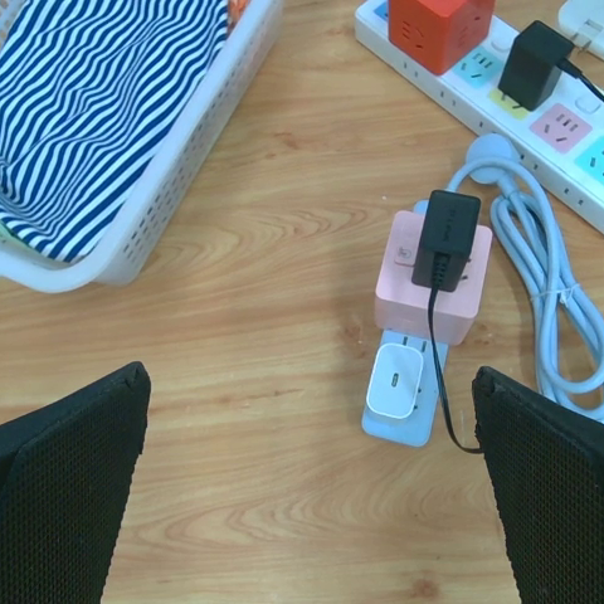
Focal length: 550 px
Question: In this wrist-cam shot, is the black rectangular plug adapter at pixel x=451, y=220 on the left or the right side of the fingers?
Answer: That's right.

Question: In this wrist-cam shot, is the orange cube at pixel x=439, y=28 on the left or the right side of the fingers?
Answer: That's right.

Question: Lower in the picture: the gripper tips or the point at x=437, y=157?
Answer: The gripper tips are lower in the picture.

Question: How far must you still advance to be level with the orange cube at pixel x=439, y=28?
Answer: 31.8 centimetres forward.

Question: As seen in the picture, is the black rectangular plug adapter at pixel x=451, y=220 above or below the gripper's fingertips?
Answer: The black rectangular plug adapter at pixel x=451, y=220 appears above the gripper's fingertips in the picture.

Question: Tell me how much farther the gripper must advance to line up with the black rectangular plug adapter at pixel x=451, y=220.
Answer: It's 12.7 centimetres.

